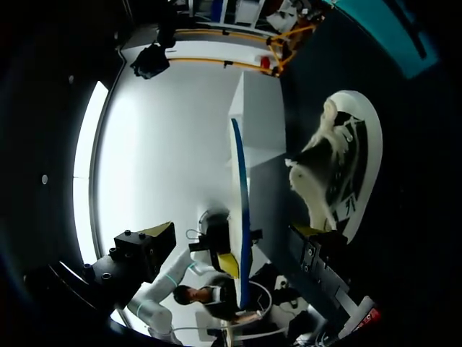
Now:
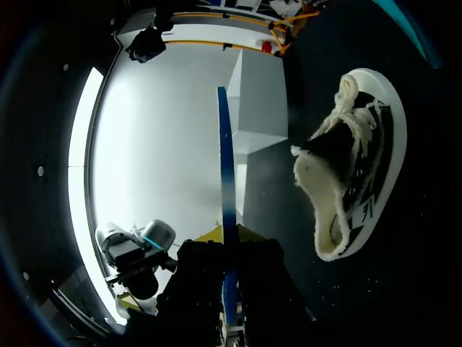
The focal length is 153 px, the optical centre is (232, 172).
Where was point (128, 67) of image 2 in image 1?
[132, 82]
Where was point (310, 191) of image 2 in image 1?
[303, 194]
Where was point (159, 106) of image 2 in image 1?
[163, 121]
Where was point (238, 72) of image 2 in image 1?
[241, 93]
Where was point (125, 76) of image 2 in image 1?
[129, 90]
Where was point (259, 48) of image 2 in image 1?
[258, 64]
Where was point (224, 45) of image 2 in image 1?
[224, 62]
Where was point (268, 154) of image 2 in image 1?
[268, 166]
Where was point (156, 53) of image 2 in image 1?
[160, 70]
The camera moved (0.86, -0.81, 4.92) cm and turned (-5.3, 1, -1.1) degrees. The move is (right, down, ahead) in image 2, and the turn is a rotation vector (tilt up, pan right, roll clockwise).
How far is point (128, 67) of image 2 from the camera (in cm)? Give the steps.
In image 1: (132, 82)
Lens distortion: too large to triangulate
Depth ≈ 143.0 cm
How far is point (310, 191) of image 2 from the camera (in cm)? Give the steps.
In image 1: (303, 194)
Lens distortion: too large to triangulate
Depth ≈ 17.6 cm
